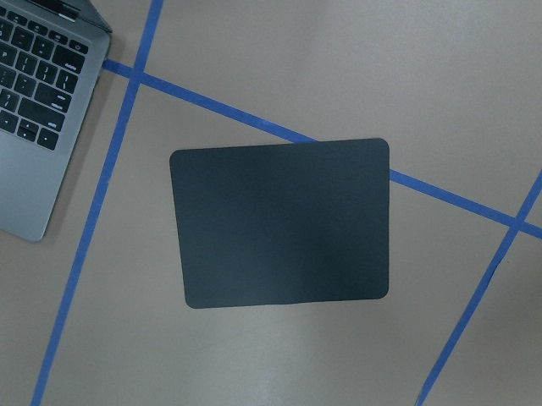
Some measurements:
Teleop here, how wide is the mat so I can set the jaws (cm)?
20.8

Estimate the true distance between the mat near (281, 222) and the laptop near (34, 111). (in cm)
25.1

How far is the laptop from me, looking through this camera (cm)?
35.6

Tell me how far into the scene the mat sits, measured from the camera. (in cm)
38.7

